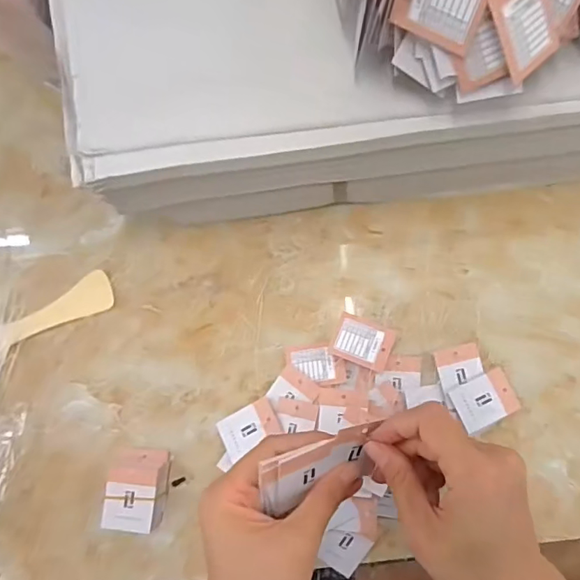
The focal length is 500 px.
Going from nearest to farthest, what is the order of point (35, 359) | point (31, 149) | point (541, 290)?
point (541, 290) < point (35, 359) < point (31, 149)

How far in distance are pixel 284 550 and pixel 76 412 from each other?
26.3 cm

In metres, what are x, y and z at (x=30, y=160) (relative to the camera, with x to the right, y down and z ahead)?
(-0.229, -0.112, 0.507)

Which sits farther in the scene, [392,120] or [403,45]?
[392,120]

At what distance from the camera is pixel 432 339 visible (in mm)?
406

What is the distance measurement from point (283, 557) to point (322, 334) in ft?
0.69

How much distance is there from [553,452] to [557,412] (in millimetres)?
34

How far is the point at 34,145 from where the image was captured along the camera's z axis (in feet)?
1.68

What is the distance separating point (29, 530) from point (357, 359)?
0.997ft

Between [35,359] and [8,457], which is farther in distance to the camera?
[35,359]

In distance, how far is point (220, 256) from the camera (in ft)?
1.50

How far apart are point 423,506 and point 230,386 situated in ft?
0.73

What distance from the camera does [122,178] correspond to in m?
0.38

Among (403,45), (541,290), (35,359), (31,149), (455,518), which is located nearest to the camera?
(455,518)

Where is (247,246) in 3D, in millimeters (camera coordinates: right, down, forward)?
(-35, -36, 454)

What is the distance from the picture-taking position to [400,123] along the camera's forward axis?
35.0 centimetres

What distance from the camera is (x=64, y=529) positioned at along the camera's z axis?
1.387ft

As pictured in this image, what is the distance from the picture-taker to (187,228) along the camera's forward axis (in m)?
0.47

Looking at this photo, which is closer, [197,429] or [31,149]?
[197,429]

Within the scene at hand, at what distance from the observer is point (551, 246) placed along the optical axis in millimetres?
415

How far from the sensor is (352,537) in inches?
14.98

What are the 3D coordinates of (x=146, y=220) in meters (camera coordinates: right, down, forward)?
(-0.123, -0.058, 0.477)

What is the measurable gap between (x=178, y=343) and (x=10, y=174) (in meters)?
0.22
